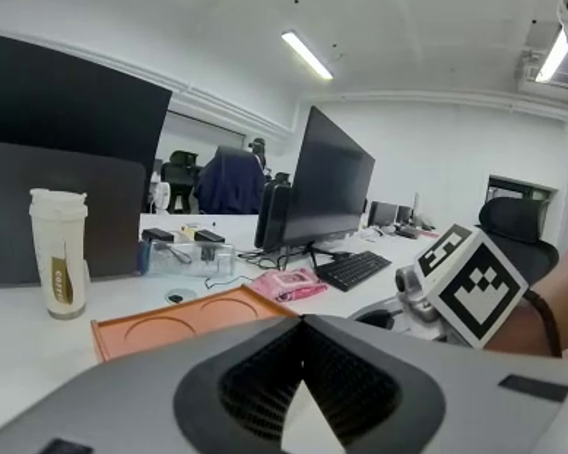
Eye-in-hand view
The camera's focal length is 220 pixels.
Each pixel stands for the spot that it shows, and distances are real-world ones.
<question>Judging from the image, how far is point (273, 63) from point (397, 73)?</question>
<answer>2.36 m</answer>
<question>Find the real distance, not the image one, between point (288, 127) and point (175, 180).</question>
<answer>2.80 m</answer>
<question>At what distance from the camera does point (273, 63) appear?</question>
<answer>3.61 m</answer>
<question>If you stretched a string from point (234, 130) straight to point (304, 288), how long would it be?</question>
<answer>4.20 m</answer>
